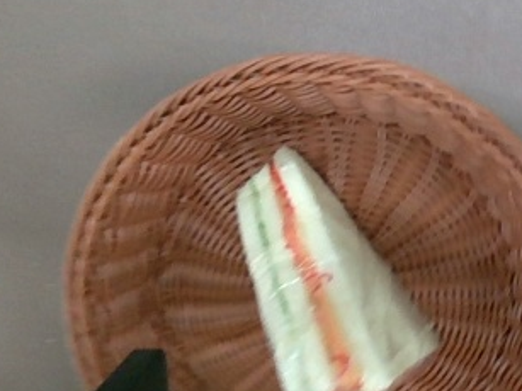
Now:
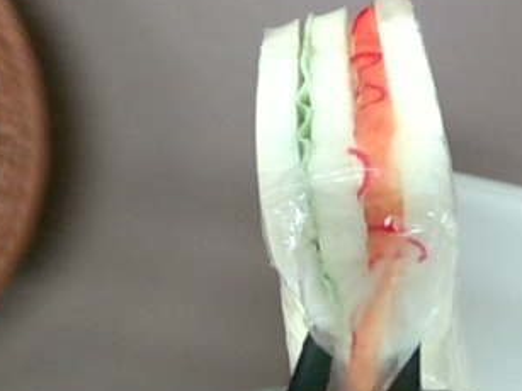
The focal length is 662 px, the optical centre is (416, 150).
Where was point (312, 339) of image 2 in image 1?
on the gripper
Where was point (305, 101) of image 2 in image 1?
out of view
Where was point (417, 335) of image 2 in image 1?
moved
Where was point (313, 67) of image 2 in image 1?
out of view
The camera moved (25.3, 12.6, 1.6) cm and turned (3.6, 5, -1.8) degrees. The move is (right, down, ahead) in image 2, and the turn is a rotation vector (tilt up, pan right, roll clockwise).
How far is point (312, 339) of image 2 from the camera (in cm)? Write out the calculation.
Match in image 1: it moves with the camera, so can't triangulate
Estimated depth ≈ 14.5 cm
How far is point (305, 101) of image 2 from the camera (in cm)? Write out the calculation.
Match in image 1: out of view, so can't triangulate
Estimated depth ≈ 17.7 cm
